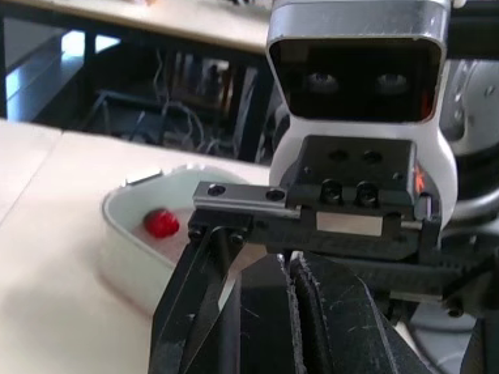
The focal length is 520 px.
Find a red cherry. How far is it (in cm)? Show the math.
Pixel: (162, 224)
Edges: (146, 228), (176, 218)
Apparent size = √((176 - 146)² + (228 - 218)²) = 32 px
Actual size ≈ 2.8 cm
Distance = focal length × actual size / apparent size = 520 × 2.8 / 32 = 45.5 cm
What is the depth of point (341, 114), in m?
0.14
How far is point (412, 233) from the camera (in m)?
0.14
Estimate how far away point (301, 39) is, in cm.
11.2
